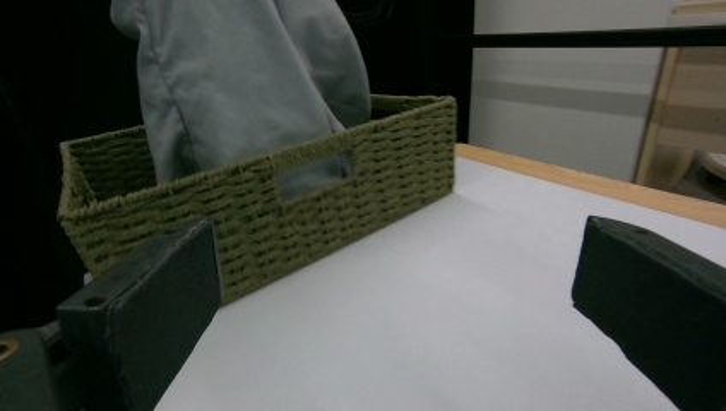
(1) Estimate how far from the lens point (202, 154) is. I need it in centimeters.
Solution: Looks like 30.9 cm.
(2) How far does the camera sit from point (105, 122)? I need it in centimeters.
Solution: Around 93.4 cm.
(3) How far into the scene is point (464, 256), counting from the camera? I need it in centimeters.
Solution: The depth is 35.3 cm.
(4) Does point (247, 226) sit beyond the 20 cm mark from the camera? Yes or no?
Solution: yes
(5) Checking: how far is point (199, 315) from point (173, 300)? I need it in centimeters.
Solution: Just about 1.1 cm.
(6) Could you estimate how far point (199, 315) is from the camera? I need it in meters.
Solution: About 0.083 m.
